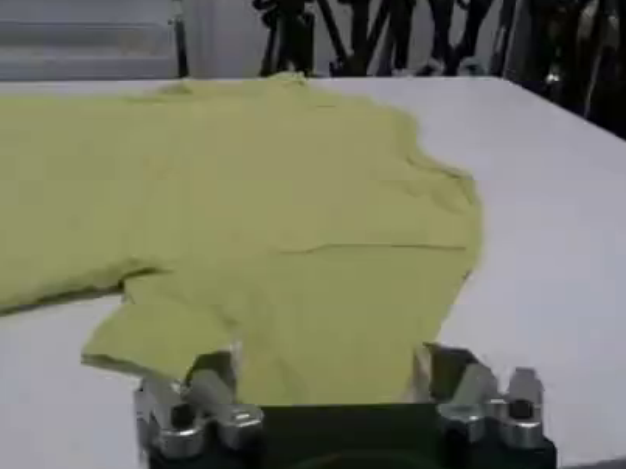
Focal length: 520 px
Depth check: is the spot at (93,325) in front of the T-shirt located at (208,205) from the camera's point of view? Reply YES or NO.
YES
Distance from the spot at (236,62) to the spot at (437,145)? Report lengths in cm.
124
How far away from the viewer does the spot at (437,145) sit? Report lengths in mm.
480
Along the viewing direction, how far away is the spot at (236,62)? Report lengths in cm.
159
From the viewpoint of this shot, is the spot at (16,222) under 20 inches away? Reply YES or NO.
YES
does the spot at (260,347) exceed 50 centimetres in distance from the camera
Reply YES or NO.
NO
